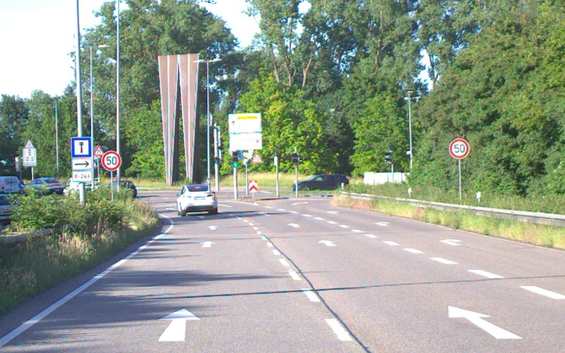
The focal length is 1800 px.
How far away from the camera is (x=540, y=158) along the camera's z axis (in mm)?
73102

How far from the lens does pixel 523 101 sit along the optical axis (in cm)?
7854

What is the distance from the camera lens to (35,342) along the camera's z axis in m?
18.3

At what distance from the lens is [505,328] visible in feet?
65.0

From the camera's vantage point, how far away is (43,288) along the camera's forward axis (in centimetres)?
2578

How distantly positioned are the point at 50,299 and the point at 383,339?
8060 millimetres

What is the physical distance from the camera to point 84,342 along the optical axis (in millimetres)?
18272

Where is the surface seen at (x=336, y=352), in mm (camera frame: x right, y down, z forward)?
(509, 1658, 17108)

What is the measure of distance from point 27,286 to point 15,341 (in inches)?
249

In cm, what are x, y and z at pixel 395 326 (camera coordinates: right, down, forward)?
(126, 167, 2021)

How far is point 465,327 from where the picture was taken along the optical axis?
65.1ft

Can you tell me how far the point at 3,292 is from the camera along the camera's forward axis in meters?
22.0

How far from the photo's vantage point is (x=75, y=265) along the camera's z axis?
101 ft

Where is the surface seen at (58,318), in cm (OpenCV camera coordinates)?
(-270, 169, 2164)
